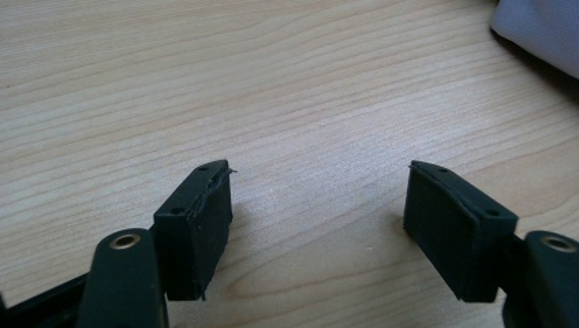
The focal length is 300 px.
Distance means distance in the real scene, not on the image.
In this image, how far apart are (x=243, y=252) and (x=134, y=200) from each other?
4.7 centimetres

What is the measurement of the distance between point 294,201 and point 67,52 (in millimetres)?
143

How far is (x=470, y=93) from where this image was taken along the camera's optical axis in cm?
13.8

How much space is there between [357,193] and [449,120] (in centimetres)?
5.7

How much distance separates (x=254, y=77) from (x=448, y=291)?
0.388ft

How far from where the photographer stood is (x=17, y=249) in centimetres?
10.2

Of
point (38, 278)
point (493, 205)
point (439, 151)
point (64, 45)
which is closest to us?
point (493, 205)

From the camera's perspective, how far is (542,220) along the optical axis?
0.352ft

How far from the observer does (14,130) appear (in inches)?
4.99

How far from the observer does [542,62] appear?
0.489 ft

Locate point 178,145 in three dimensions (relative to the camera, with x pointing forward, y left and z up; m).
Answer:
(0.124, 0.047, 0.008)

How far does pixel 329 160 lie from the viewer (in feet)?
0.395

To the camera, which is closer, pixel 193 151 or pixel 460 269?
pixel 460 269

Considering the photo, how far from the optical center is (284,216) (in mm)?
108

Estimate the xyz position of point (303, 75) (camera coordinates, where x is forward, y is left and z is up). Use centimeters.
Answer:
(14.4, -0.7, 4.3)

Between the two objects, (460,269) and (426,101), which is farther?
(426,101)

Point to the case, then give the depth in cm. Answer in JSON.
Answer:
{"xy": [540, 28], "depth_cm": 13.7}

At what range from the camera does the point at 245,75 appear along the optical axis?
14.4 centimetres
